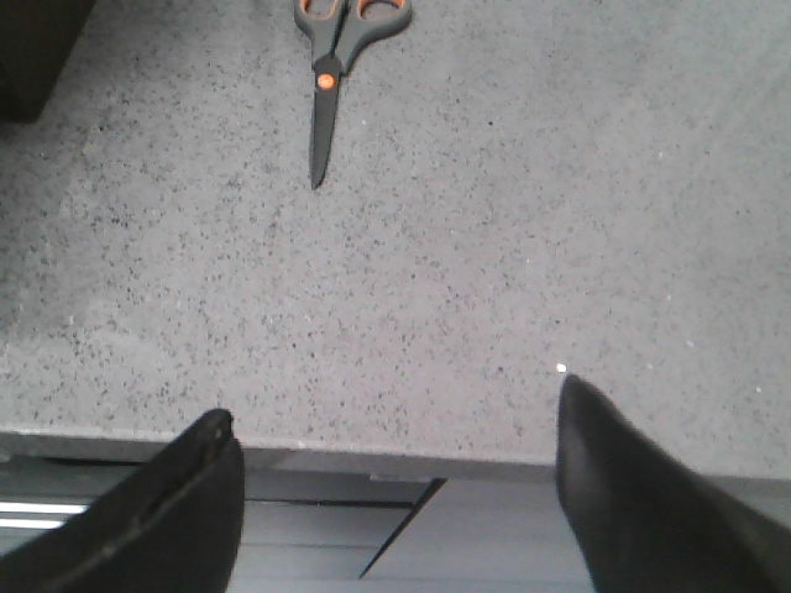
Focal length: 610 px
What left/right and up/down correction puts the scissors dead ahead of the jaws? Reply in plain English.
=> Aligning the claw with the scissors in the end effector's frame takes 41 millimetres left and 83 millimetres up.
